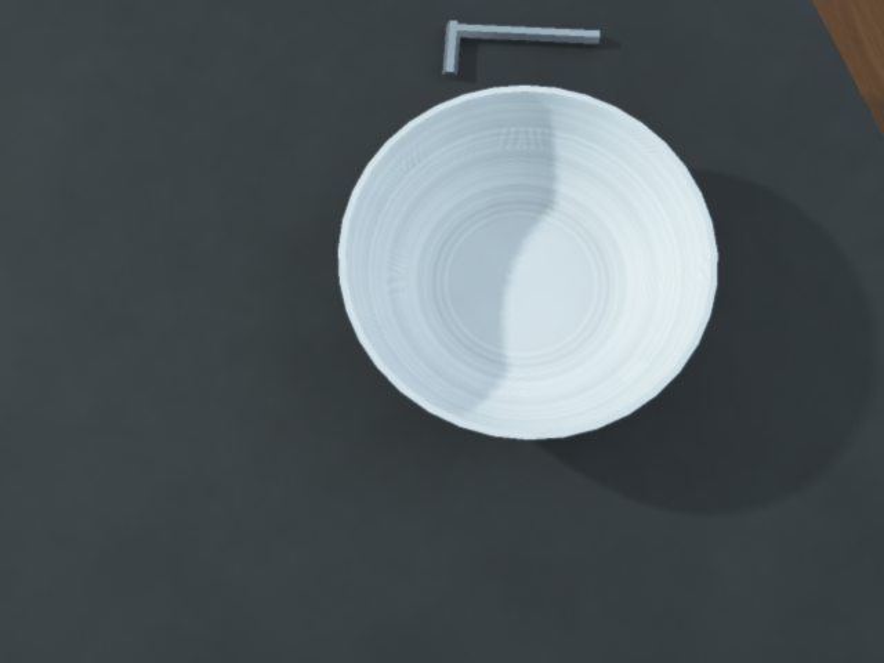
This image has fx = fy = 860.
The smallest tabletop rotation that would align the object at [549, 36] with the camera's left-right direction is 4°.
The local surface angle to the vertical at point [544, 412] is 41°.
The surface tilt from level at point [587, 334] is 5°.
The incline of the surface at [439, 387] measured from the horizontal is 50°.
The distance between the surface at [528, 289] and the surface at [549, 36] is 14.0 centimeters.
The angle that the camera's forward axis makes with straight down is 17°.
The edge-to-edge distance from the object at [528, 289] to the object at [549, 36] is 4.9 centimeters.
